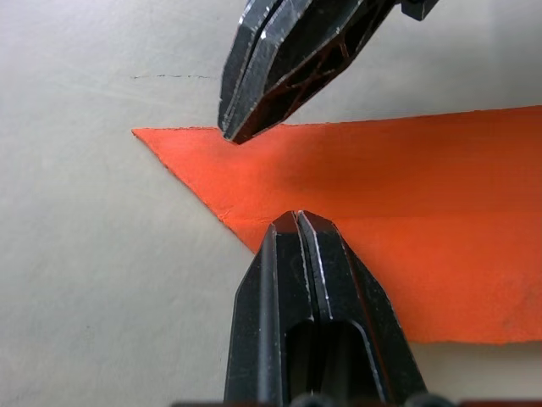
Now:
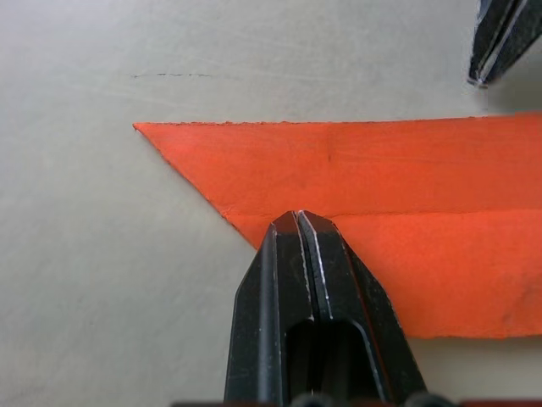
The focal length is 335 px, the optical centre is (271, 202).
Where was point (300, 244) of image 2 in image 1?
on the gripper
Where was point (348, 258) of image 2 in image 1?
on the gripper
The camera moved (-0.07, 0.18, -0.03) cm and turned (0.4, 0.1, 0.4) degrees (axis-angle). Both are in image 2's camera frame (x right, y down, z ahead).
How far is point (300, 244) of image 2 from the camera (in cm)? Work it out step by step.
Same point in image 1: it moves with the camera, so can't triangulate
Depth by eye ≈ 7.2 cm
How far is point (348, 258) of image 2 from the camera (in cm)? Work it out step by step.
Same point in image 1: it moves with the camera, so can't triangulate
Depth by eye ≈ 7.0 cm
